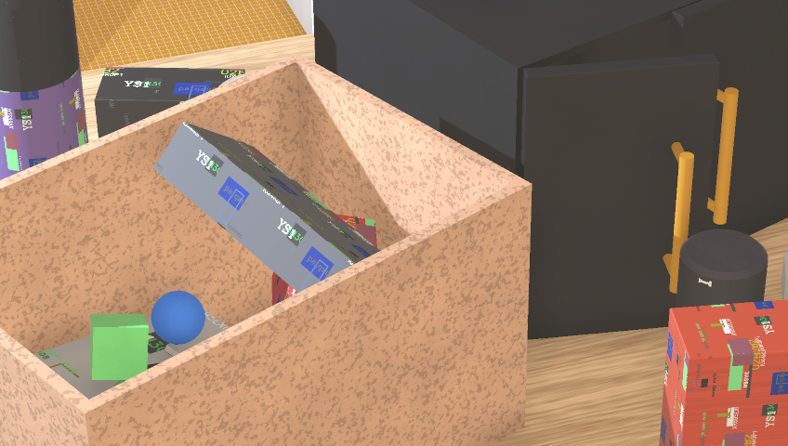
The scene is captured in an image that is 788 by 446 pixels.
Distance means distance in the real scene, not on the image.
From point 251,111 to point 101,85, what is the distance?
1.069ft

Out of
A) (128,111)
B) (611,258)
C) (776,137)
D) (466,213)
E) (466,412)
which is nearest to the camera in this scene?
(466,213)

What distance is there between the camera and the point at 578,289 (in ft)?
5.312

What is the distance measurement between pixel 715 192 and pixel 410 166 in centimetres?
31.7

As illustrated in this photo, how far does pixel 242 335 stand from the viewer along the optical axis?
1291mm

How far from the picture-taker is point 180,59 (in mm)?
2042

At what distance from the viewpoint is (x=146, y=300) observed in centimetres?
158.1

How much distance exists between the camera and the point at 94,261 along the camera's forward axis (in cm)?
152.6

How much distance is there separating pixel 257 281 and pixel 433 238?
31.2cm

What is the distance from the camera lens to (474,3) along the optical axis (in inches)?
63.13

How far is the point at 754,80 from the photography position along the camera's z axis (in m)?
1.667

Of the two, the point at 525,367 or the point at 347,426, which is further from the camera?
the point at 525,367

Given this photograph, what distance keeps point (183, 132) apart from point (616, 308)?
39.4cm

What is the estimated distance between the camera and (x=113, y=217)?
152.1 cm

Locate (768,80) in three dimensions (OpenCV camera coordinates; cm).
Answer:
(31.0, -11.8, 167.8)

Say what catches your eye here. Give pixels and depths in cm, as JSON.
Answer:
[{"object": "ball", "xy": [177, 317], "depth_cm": 149.0}]

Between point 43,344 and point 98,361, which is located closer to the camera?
point 98,361

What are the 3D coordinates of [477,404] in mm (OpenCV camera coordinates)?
(61, 134, 1499)
